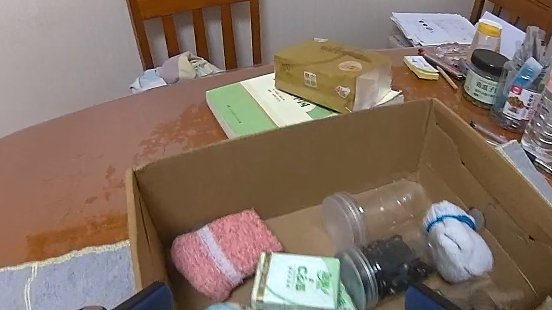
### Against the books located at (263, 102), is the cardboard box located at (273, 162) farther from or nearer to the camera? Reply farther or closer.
closer

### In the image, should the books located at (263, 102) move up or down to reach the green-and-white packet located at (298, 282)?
down

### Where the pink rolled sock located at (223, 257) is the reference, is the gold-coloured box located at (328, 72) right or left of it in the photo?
right

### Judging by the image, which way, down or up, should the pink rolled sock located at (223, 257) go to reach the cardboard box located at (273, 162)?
up

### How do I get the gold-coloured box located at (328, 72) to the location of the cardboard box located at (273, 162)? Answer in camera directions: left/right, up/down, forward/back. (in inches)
left by 2.4 in / down by 4.7 in / back by 4.4 in

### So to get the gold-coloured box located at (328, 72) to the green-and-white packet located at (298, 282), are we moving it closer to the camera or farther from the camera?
closer

